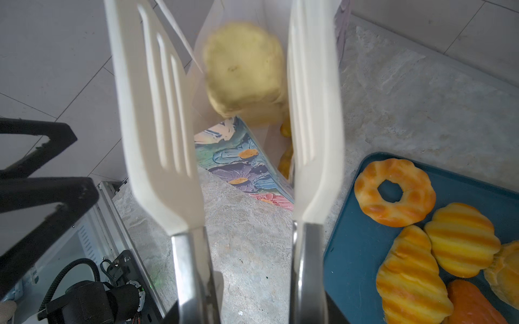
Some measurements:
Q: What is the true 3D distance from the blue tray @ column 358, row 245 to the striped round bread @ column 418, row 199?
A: 10.9 centimetres
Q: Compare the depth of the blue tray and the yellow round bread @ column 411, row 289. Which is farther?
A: the blue tray
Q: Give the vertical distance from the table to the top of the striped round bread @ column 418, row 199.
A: 3.2 centimetres
